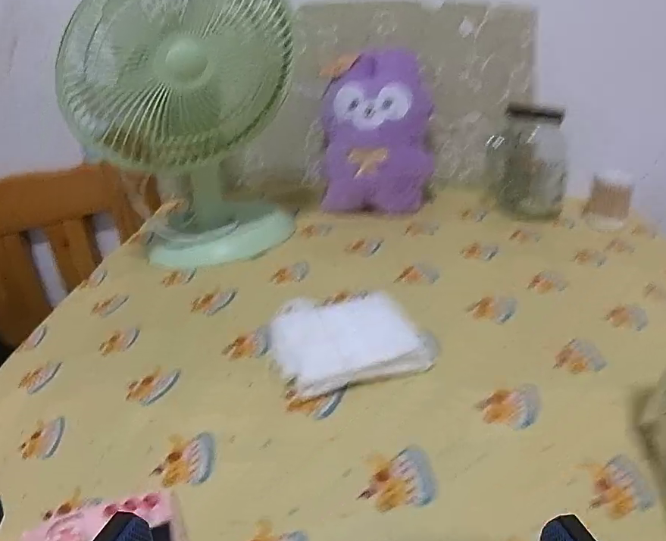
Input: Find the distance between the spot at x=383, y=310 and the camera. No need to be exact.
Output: 12 inches
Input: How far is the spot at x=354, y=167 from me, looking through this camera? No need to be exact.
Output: 22 inches
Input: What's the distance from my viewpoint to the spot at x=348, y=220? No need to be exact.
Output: 22 inches
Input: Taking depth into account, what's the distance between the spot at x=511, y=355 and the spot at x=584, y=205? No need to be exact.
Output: 16 inches
